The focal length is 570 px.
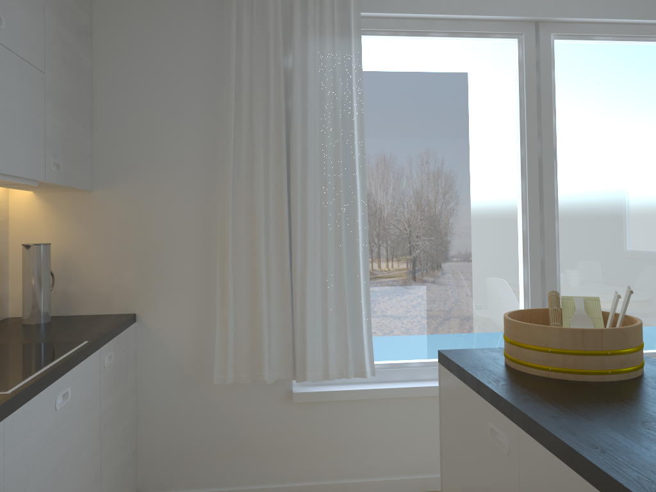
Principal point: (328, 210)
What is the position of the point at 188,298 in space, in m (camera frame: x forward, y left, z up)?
(2.80, 0.69, -0.43)

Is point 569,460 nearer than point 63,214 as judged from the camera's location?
Yes

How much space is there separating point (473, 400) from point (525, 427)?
1.04 feet

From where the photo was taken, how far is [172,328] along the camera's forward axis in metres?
2.79

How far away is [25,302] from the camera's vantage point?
2507 millimetres

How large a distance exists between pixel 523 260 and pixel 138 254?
201 cm

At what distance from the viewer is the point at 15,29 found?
1.93m

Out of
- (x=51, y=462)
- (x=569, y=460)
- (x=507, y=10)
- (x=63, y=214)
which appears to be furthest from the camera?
(x=507, y=10)

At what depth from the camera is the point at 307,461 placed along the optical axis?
2841 mm

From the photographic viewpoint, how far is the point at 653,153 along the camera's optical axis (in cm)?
319

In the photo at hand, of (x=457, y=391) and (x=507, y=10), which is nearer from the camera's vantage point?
(x=457, y=391)

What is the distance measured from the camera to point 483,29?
3.06 m

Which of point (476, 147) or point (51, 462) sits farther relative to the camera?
point (476, 147)

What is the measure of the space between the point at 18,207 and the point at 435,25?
2305 millimetres

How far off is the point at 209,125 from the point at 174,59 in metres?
0.37

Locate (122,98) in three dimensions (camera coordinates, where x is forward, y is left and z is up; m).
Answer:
(2.79, 1.01, 0.55)

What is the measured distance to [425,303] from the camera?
3.02 metres

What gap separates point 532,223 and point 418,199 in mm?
632

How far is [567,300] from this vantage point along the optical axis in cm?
186

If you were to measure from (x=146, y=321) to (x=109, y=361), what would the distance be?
1.52 feet

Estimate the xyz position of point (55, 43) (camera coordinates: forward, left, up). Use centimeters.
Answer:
(229, 110, 68)

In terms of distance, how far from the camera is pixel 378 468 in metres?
2.88

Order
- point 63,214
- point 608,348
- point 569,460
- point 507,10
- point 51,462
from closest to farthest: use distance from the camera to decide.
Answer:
point 569,460, point 608,348, point 51,462, point 63,214, point 507,10
